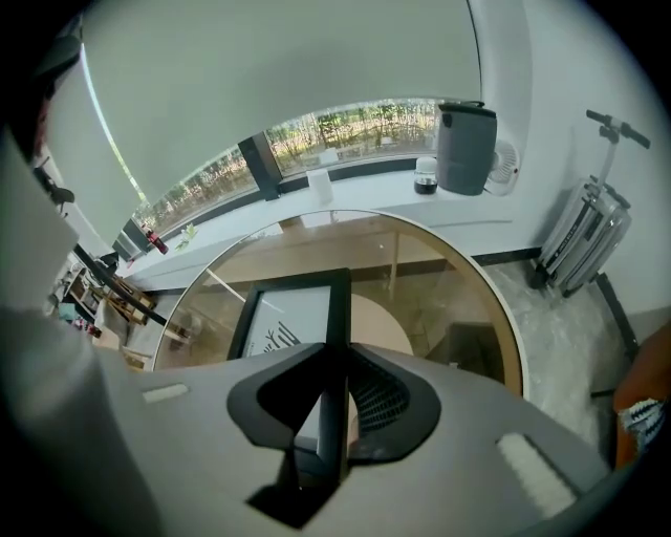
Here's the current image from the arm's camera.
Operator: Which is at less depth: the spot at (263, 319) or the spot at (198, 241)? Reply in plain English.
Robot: In the depth comparison of the spot at (263, 319) and the spot at (198, 241), the closer one is the spot at (263, 319).
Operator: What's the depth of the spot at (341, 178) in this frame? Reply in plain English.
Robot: Relative to the camera, the spot at (341, 178) sits at a depth of 65.6 cm.
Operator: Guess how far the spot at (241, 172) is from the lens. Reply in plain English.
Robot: The spot at (241, 172) sits 71.2 cm from the camera.
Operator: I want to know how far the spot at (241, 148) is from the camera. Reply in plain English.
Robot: The spot at (241, 148) has a depth from the camera of 50.0 cm.
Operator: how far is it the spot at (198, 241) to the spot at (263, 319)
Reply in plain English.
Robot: The direct distance between the spot at (198, 241) and the spot at (263, 319) works out to 81.4 cm.
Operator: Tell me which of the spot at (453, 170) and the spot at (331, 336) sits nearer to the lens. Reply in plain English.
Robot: Comparing the spot at (453, 170) and the spot at (331, 336), the smaller distance from the camera belongs to the spot at (331, 336).
